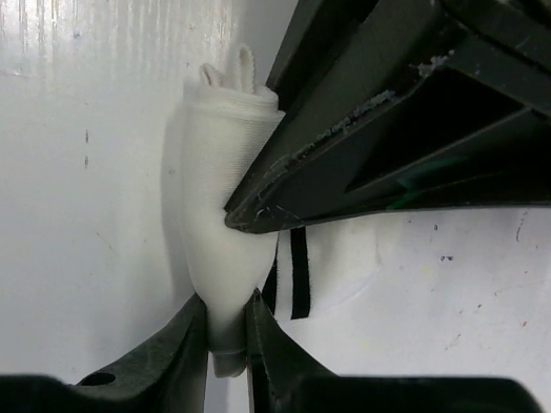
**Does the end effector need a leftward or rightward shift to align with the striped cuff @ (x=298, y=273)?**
right

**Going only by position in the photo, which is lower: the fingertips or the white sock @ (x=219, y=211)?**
the fingertips

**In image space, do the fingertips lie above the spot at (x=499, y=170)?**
no

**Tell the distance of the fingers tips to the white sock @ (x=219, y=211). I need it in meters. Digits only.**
0.042

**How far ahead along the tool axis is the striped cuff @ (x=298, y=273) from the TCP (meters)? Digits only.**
0.014

